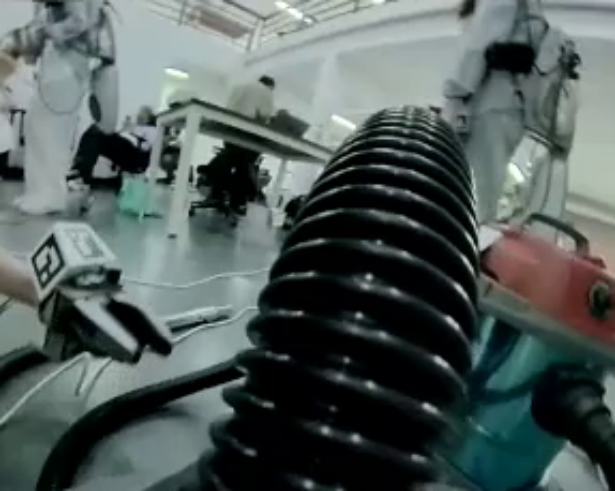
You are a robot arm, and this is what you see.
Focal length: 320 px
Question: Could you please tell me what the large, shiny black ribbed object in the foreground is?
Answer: A corrugated hose

Question: How far into the scene is the vacuum cleaner at (547, 346), counting from the camera? Use a full sentence.
Answer: The vacuum cleaner at (547, 346) sits 36.3cm from the camera.

Question: By how much does the camera's distance to the point at (155, 174) exceed its distance to the point at (500, 389)? Use a full sentence.
Answer: The point at (155, 174) is farther from the camera than the point at (500, 389) by 128.3cm.

Question: Work out how far the point at (521, 322) is from the vacuum cleaner at (547, 346). Use a full sentence.
Answer: The actual distance between the point at (521, 322) and the vacuum cleaner at (547, 346) is close to 5.4cm.

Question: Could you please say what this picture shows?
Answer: The picture shows a close-up of a ribbed black hose in a bright indoor workspace, with a gripper on the left and a red and teal machine on the right.

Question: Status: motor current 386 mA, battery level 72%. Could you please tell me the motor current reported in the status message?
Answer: 386 mA

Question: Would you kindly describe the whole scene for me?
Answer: A thick black ribbed hose rises through the middle of the view, with a gripper carrying a black-and-white marker to its left and a red-topped machine with a teal body to its right. Cables lie across the greyish floor. Behind them are a white-legged table, people sitting, and standing figures in pale outfits in a large, bright room.

